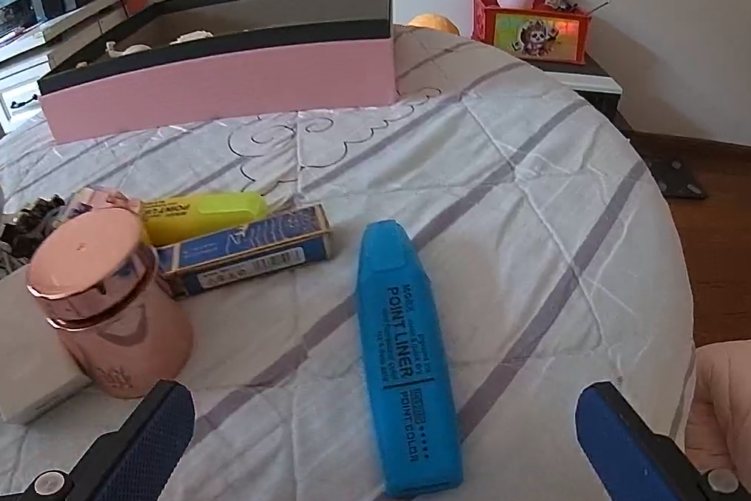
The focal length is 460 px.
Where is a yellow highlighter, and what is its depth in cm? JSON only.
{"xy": [170, 219], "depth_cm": 19.4}
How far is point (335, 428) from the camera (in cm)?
13.1
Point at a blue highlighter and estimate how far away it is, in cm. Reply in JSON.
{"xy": [405, 362], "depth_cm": 13.4}
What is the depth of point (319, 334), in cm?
15.9
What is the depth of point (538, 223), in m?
0.195
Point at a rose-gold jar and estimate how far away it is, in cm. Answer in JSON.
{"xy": [92, 275], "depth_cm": 11.4}
